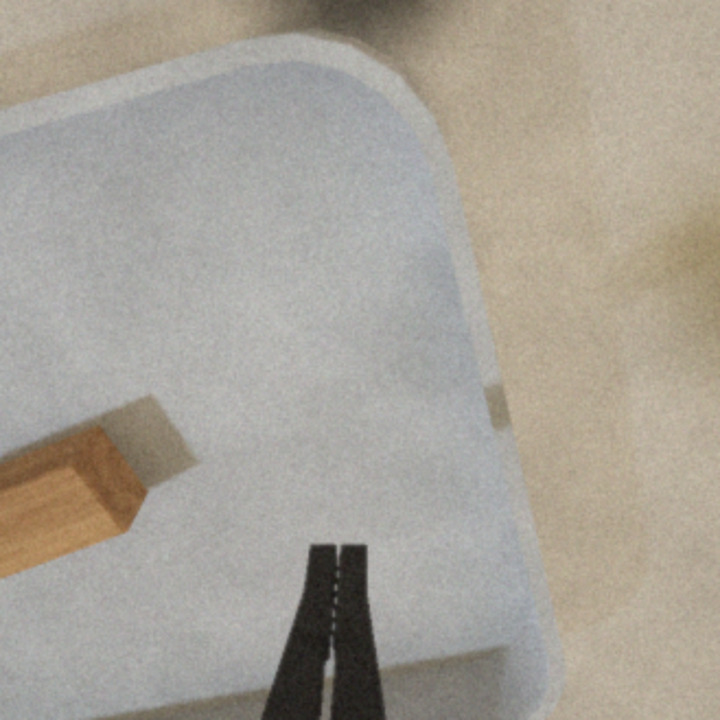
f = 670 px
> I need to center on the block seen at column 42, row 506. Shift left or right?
left
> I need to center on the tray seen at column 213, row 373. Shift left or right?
left
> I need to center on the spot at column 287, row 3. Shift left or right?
left
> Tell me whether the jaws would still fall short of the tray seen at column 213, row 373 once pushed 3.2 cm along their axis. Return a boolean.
true
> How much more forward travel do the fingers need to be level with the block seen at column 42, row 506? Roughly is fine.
4 cm
